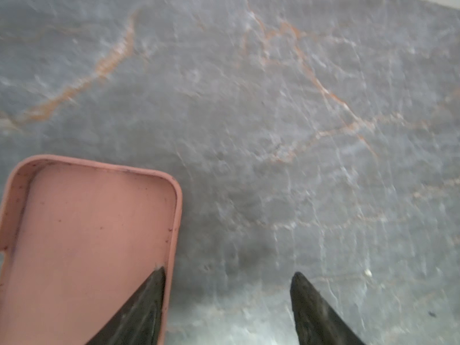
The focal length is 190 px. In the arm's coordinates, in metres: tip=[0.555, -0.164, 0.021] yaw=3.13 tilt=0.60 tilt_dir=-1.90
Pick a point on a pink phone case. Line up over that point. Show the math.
Pink phone case: at (86, 233)
Where the gripper would land: (219, 271)
Gap right in the image ≈ -0.064 m
Gap up in the image ≈ 0.022 m
Image right, in the arm's axes = (cos(yaw), sin(yaw)) = (cos(3.13), sin(3.13)) = (-1.000, 0.012)
Image up, in the arm's axes = (-sin(yaw), cos(yaw)) = (-0.012, -1.000)
Move = gap right × image right + gap up × image up = -0.064 × (-1.000, 0.012) + 0.022 × (-0.012, -1.000) = (0.064, -0.023) m
Target = tip + move = (0.555, -0.164) + (0.064, -0.023) = (0.619, -0.187) m
Distance to move = √(0.064² + (-0.023)²) = 0.068 m
Lined up before the move (within 0.02 m)? 0.068 ≥ 0.02, so no
